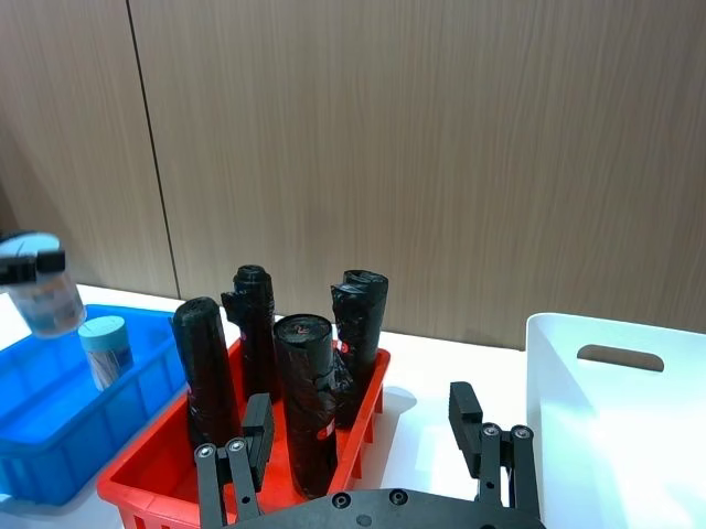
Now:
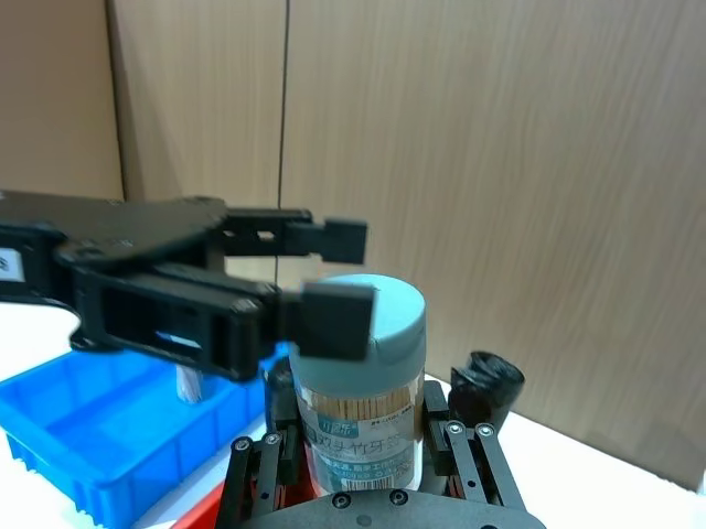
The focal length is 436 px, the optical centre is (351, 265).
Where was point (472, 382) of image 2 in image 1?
[349, 292]
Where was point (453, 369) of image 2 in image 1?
[332, 286]
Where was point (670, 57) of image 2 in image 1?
[447, 20]
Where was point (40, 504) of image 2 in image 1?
out of view
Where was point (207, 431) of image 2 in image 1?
[132, 400]
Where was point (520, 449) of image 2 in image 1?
[414, 358]
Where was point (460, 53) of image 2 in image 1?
[294, 36]
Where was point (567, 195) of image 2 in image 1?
[403, 140]
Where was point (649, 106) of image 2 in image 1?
[443, 59]
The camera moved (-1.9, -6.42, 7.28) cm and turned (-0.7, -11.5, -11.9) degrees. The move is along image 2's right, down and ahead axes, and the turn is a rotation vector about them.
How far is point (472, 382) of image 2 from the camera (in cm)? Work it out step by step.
Match in image 1: (349, 292)
Lens distortion: small
With the camera's turn undone = (349, 292) rotated by (0.7, 11.5, 11.9) degrees = (432, 295)
Disparity in y = 295 - 382 = -87 px
Pixels from centre = 295 - 265 = 30 px
Depth = (focal length × move down - pixels from centre × move ahead) / disparity = (436 × (-6.42) - 30 × 7.28) / (-87) = (-2799.12 - 218.4) / (-87) = -3017.52 / (-87) = 34.7 cm
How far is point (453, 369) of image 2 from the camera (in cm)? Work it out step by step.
Match in image 1: (332, 286)
Lens distortion: small
With the camera's turn undone = (332, 286) rotated by (0.7, 11.5, 11.9) degrees = (416, 286)
Disparity in y = 286 - 369 = -83 px
Pixels from centre = 286 - 265 = 21 px
Depth = (focal length × move down - pixels from centre × move ahead) / disparity = (436 × (-6.42) - 21 × 7.28) / (-83) = (-2799.12 - 152.88) / (-83) = -2952 / (-83) = 35.6 cm
